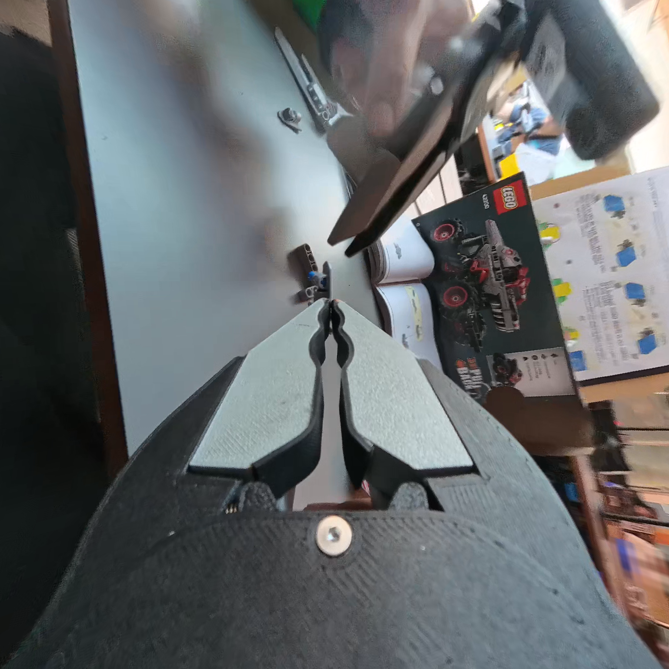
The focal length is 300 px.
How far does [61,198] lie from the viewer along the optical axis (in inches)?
5.87

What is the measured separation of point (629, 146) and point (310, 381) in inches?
251.36

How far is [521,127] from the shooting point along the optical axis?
2168 mm

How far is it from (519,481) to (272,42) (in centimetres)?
34.4

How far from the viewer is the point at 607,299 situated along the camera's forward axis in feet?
1.45

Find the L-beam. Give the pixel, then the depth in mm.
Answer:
(307,254), 222 mm

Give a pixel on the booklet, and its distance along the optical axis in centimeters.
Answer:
(403,267), 32.0 centimeters

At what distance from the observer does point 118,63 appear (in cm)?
14.6

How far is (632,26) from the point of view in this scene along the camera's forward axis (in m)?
4.22

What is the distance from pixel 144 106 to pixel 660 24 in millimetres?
7368

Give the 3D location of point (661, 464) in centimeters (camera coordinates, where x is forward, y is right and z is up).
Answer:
(415.1, 449.0, -177.7)

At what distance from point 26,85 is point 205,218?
10.3 cm

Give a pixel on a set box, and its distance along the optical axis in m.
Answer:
(496, 283), 0.360 m

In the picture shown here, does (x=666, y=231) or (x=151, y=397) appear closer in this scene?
(x=151, y=397)

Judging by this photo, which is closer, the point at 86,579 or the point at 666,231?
the point at 86,579

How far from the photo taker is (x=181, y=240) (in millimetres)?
157

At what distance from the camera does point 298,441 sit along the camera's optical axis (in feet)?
0.23

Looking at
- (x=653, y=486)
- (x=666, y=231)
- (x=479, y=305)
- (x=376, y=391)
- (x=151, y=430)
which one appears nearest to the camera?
(x=376, y=391)

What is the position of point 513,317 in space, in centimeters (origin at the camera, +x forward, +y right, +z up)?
(35.4, 21.1, 2.0)

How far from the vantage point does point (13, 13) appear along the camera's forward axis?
1.688 ft
